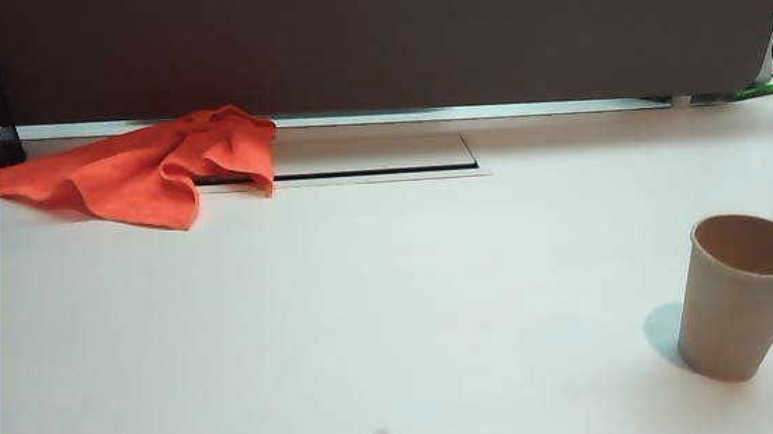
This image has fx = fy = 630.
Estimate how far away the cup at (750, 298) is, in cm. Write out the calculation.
True span ≈ 10.7 cm
Endpoints: (740, 381), (760, 219)
Apparent span = √((760 - 740)² + (381 - 219)²) = 163 px
Depth = focal length × true span / apparent span = 630 × 10.7 / 163 = 41.4 cm
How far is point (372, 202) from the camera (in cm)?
60.0
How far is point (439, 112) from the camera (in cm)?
80.0
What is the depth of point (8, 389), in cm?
38.8
